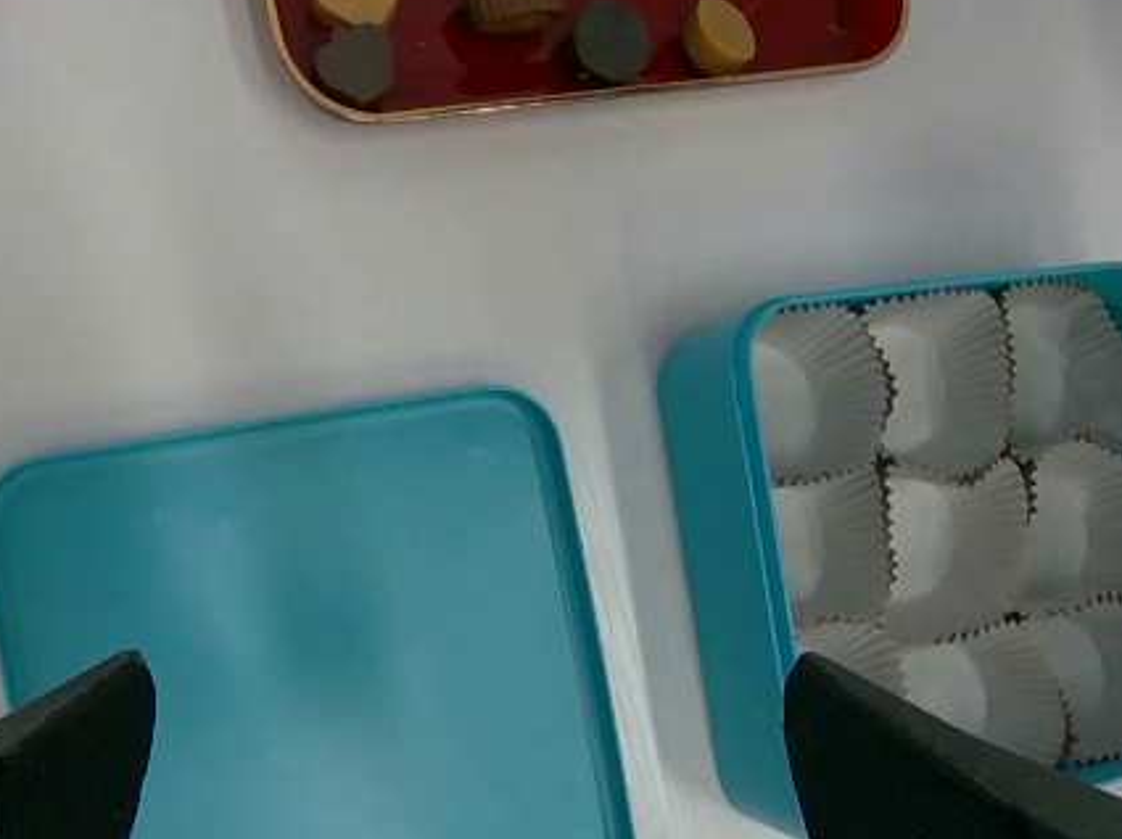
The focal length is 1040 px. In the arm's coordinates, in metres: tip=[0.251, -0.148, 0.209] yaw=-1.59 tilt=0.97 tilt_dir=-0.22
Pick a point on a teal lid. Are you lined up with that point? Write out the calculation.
Teal lid: at (307, 711)
Going straight down, the gripper lands at: (304, 646)
Gap right in the image ≈ 0.000 m
Gap up in the image ≈ -0.021 m
Image right, in the arm's axes = (cos(yaw), sin(yaw)) = (cos(-1.59), sin(-1.59)) = (-0.019, -1.000)
Image up, in the arm's axes = (-sin(yaw), cos(yaw)) = (1.000, -0.019)
Move = gap right × image right + gap up × image up = 0.000 × (-0.019, -1.000) + (-0.021) × (1.000, -0.019) = (-0.021, 0.000) m
Goal = tip + move = (0.251, -0.148) + (-0.021, 0.000) = (0.230, -0.148) m
Length of the move = √((-0.021)² + 0.000²) = 0.021 m
Lined up (within 0.02 m)? 0.021 ≥ 0.02, so no
